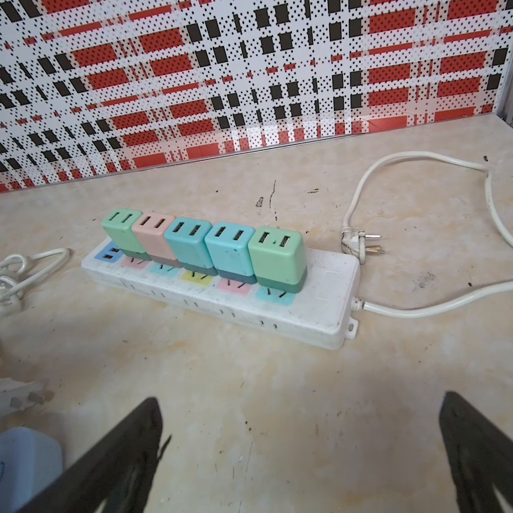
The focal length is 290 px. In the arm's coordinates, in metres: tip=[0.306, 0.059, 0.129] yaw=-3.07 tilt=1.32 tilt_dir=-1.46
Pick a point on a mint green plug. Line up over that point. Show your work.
Mint green plug: pixel (276, 246)
Spot straight below the gripper: (327, 501)
Error right in the picture: about -0.022 m
Error up in the picture: about 0.131 m
Picture right, in the arm's axes = (cos(yaw), sin(yaw)) = (cos(-3.07), sin(-3.07)) = (-0.997, -0.072)
Picture up, in the arm's axes = (-sin(yaw), cos(yaw)) = (0.072, -0.997)
Move = error right * picture right + error up * picture up = -0.022 * (-0.997, -0.072) + 0.131 * (0.072, -0.997) = (0.031, -0.129) m
Target = tip + move = (0.306, 0.059) + (0.031, -0.129) = (0.337, -0.070) m
Distance to move = sqrt(0.031^2 + (-0.129)^2) = 0.133 m
Already lined up (within 0.02 m)? 0.133 >= 0.02, so no
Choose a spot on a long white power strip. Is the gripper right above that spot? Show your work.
Long white power strip: pixel (307, 316)
Spot straight below the gripper: (327, 501)
Error right in the picture: about -0.005 m
Error up in the picture: about 0.104 m
Picture right, in the arm's axes = (cos(yaw), sin(yaw)) = (cos(-3.07), sin(-3.07)) = (-0.997, -0.072)
Picture up, in the arm's axes = (-sin(yaw), cos(yaw)) = (0.072, -0.997)
Move = error right * picture right + error up * picture up = -0.005 * (-0.997, -0.072) + 0.104 * (0.072, -0.997) = (0.012, -0.103) m
Target = tip + move = (0.306, 0.059) + (0.012, -0.103) = (0.318, -0.044) m
Distance to move = sqrt(0.012^2 + (-0.103)^2) = 0.104 m
Lined up (within 0.02 m)? 0.104 >= 0.02, so no
